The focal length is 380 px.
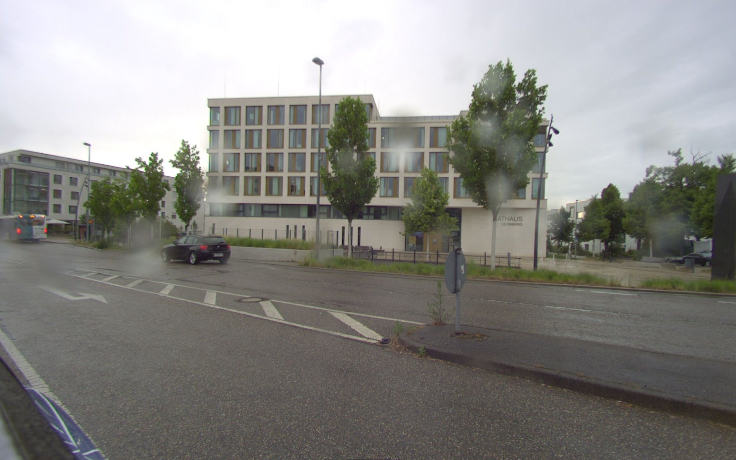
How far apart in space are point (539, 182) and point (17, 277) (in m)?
23.5

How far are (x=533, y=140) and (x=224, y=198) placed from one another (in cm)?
4764

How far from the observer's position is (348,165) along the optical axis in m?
18.0

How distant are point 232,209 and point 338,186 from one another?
41.3 metres

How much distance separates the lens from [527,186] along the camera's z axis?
48.4 ft

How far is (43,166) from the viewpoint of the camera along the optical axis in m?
79.7

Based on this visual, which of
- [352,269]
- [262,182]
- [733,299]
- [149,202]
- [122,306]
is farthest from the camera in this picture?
[262,182]

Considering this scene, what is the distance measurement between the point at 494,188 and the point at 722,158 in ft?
73.8

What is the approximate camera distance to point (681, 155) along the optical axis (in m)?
52.1

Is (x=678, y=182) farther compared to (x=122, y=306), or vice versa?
(x=678, y=182)

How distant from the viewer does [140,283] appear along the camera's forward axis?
39.7 feet

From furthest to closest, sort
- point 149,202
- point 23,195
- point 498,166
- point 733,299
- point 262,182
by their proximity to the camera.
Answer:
1. point 23,195
2. point 262,182
3. point 149,202
4. point 498,166
5. point 733,299

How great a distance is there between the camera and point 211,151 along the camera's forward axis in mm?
55231

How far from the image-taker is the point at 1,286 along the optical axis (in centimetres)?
1147

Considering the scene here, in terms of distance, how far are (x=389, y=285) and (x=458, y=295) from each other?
2550mm

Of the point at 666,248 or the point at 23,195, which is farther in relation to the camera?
the point at 23,195

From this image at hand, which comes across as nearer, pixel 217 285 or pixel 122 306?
pixel 122 306

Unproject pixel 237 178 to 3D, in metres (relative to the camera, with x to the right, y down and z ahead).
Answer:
(-17.76, -7.04, 54.56)

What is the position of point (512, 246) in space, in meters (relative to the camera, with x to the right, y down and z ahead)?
(19.57, 2.21, 49.77)

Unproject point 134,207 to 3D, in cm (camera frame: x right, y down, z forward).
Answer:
(-1941, -175, 3257)

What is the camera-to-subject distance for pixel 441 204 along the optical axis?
28.2 m

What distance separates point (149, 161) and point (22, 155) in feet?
226

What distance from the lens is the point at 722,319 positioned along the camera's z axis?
261 inches
